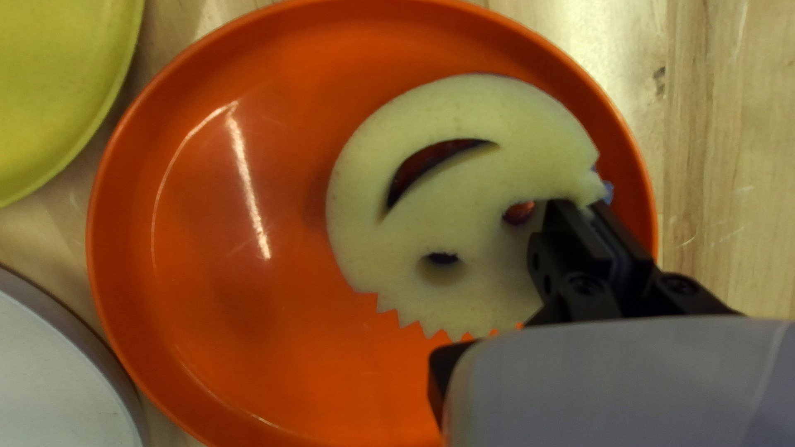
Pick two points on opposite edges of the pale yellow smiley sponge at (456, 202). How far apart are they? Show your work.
True size ≈ 9.6 cm
Edge pixels: (391, 310), (529, 84)
Size in pixels = √((529 - 391)² + (310 - 84)²) = 265 px
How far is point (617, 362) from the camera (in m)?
0.071
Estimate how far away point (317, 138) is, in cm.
19.0
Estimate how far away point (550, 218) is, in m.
0.148
